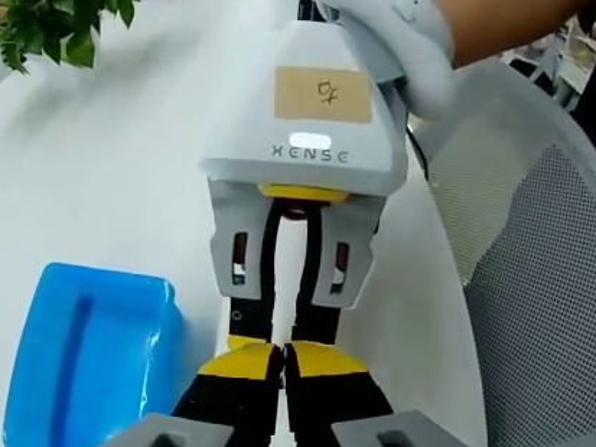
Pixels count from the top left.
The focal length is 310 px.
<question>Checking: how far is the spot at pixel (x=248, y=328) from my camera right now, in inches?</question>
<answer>6.0</answer>
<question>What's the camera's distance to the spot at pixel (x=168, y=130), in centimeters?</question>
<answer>37.3</answer>
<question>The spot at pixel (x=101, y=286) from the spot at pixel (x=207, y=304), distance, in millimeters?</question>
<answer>88</answer>
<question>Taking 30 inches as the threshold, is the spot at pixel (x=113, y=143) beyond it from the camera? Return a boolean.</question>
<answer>false</answer>
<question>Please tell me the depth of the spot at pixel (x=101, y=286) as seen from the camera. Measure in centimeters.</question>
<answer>19.9</answer>
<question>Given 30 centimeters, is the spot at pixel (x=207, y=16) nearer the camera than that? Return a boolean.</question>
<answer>false</answer>
